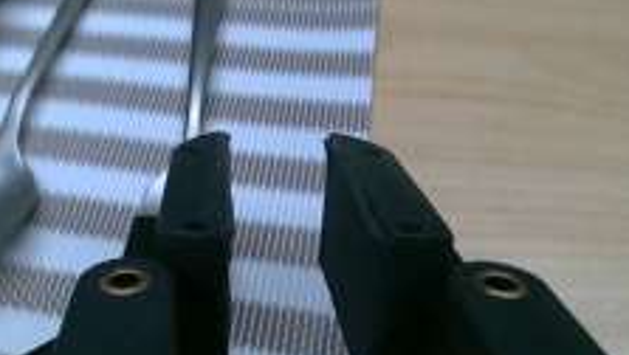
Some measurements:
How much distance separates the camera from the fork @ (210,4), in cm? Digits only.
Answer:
21.1
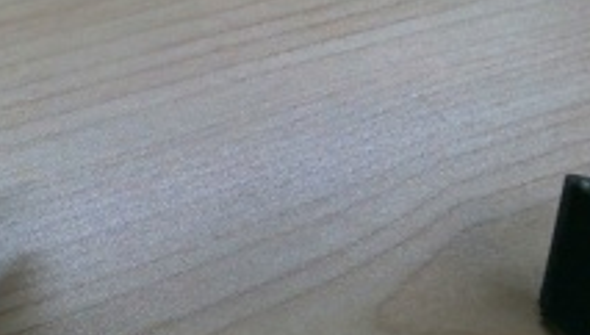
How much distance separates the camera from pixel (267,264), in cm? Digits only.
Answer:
10.3
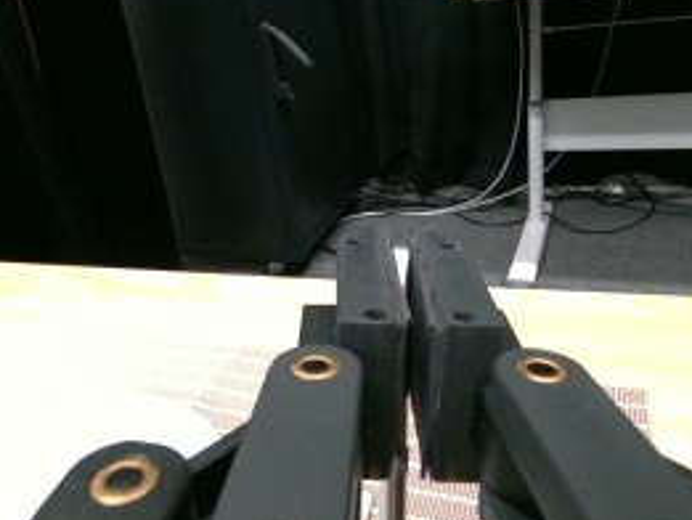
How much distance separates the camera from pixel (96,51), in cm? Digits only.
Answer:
123.6
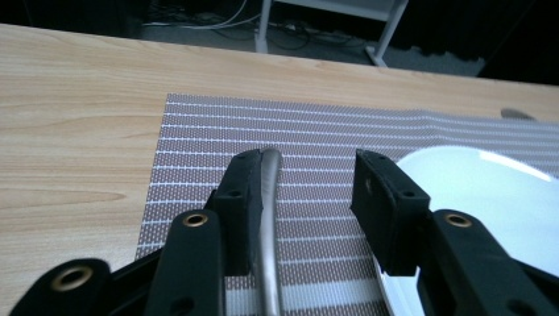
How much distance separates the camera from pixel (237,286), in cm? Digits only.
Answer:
13.6
